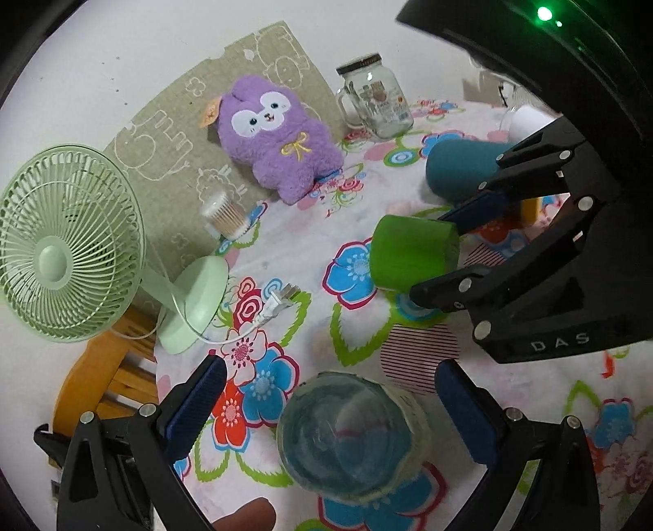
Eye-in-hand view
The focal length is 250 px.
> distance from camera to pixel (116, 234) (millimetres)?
175 mm
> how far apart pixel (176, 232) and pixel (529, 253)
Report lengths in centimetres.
45.7 cm
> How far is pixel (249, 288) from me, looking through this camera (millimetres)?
295 mm
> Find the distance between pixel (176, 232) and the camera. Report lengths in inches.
14.5 in
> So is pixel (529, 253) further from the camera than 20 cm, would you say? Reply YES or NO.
NO
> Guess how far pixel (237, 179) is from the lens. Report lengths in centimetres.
38.2 cm
